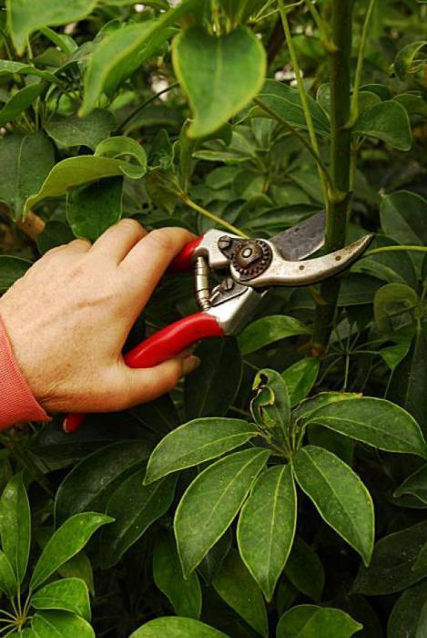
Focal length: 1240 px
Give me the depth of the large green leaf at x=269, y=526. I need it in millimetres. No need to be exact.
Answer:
~622 millimeters
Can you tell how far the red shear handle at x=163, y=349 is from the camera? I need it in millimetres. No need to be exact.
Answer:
~725 millimeters
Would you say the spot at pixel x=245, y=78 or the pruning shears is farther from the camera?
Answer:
the pruning shears
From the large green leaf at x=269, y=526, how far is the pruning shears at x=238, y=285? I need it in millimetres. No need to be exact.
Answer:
~162 millimeters
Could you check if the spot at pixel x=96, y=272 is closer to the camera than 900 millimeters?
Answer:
yes
